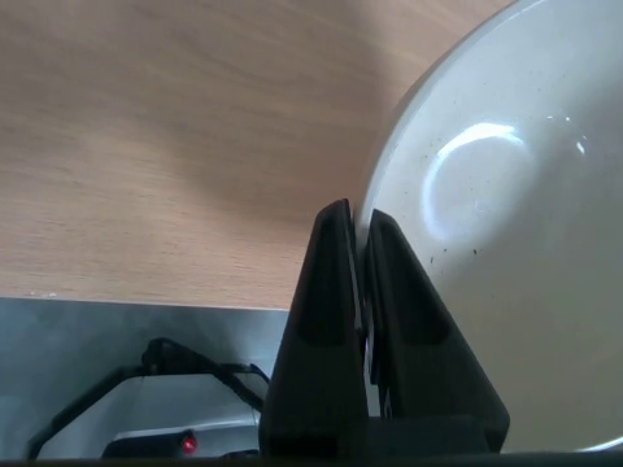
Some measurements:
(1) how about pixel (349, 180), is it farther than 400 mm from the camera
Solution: no
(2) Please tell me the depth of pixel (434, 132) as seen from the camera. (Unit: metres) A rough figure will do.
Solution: 0.14 m
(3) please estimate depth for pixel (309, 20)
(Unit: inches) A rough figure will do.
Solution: 8 in
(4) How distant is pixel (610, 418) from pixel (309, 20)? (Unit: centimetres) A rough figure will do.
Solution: 21 cm
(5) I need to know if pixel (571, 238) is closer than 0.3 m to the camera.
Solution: yes
